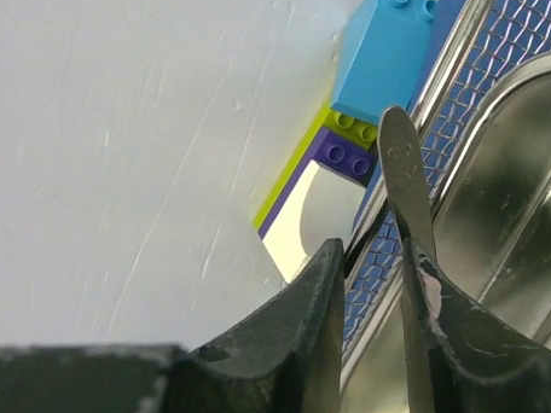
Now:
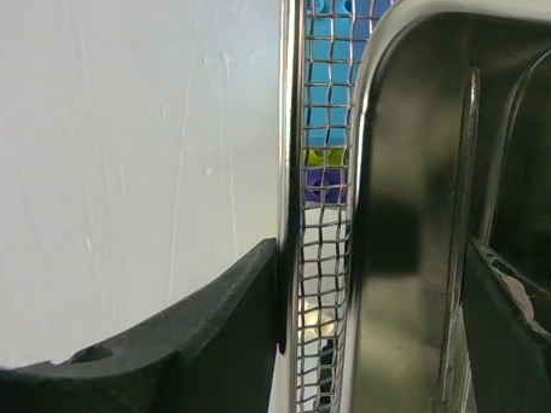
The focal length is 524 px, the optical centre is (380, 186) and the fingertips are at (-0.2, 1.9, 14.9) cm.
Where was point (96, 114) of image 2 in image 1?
[160, 17]
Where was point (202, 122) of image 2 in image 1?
[250, 58]
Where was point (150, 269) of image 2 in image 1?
[152, 181]
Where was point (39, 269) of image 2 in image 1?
[49, 151]
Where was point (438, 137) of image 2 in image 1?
[525, 154]
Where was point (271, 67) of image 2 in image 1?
[327, 30]
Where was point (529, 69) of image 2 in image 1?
out of view
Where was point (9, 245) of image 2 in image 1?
[30, 118]
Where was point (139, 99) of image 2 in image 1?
[204, 18]
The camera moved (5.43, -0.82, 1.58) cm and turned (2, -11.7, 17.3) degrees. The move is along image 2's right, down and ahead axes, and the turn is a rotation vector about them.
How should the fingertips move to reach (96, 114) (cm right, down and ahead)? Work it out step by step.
Same point in image 1: (160, 17)
Lens distortion: small
Corrected for the turn = (160, 17) rotated by (-2, 11.7, -17.3) degrees = (244, 99)
Shift in x = 244 − 96 = 148 px
Pixels from centre = 244 − 380 = -136 px
Depth = (focal length × move right − pixels from centre × move ahead) ÷ shift = (524 × 5.43 − (-136) × 1.58) ÷ 148 = (2845.32 − (-214.88)) ÷ 148 = 3060.2 ÷ 148 = 20.7 cm
Right of the camera = (x − centre x) × depth ÷ focal length = (96 − 380) × 20.7 ÷ 524 = -11.2 cm
Down from the camera = (y − centre y) × depth ÷ focal length = (114 − 186) × 20.7 ÷ 524 = -2.8 cm
From the fingertips = (right, down, depth) − fingertips = (-11.2, -2.8, 20.7) − (-0.2, 1.9, 14.9) = (-11.0, -4.7, 5.8) cm
Between the fingers? no
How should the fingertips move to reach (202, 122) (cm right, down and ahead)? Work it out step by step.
Same point in image 1: (250, 58)
Lens distortion: small
Corrected for the turn = (250, 58) rotated by (-2, 11.7, -17.3) degrees = (331, 108)
Shift in x = 331 − 202 = 129 px
Pixels from centre = 331 − 380 = -49 px
Depth = (focal length × move right − pixels from centre × move ahead) ÷ shift = (524 × 5.43 − (-49) × 1.58) ÷ 129 = (2845.32 − (-77.42)) ÷ 129 = 2922.74 ÷ 129 = 22.7 cm
Right of the camera = (x − centre x) × depth ÷ focal length = (202 − 380) × 22.7 ÷ 524 = -7.7 cm
Down from the camera = (y − centre y) × depth ÷ focal length = (122 − 186) × 22.7 ÷ 524 = -2.8 cm
From the fingertips = (right, down, depth) − fingertips = (-7.7, -2.8, 22.7) − (-0.2, 1.9, 14.9) = (-7.5, -4.7, 7.8) cm
Between the fingers? no
